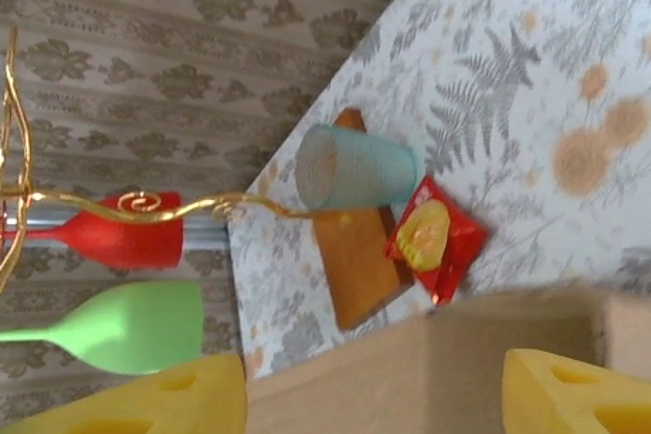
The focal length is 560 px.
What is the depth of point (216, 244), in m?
0.977
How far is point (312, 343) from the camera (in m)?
0.662
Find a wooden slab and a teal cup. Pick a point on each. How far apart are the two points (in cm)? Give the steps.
Wooden slab: pixel (360, 273), depth ≈ 55.9 cm
Teal cup: pixel (356, 170), depth ≈ 47.0 cm
Offset across the image ≈ 10.3 cm
Depth offset = 55.9 − 47.0 = 8.9 cm
Distance = √(offset across the image² + depth offset²) = √(10.3² + 8.9²) = 13.6 cm
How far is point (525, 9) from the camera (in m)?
0.435
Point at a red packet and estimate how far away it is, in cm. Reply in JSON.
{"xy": [434, 240], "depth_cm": 45.9}
